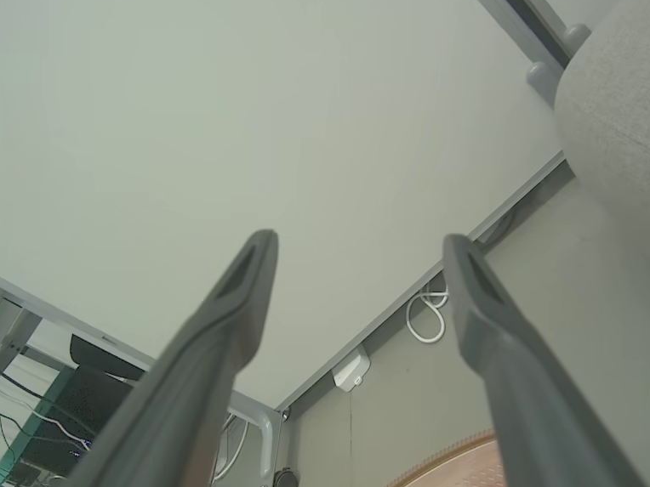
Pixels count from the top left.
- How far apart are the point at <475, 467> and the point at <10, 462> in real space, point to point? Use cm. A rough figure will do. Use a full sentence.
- The straight-line distance between the point at <475, 467> and the point at <10, 462> is 183 centimetres.
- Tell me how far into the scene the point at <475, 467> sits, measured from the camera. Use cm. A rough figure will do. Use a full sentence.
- The distance from the camera to the point at <475, 467> comes out to 48 centimetres.
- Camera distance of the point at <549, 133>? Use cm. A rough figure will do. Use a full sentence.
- The distance from the camera to the point at <549, 133> comes out to 70 centimetres.
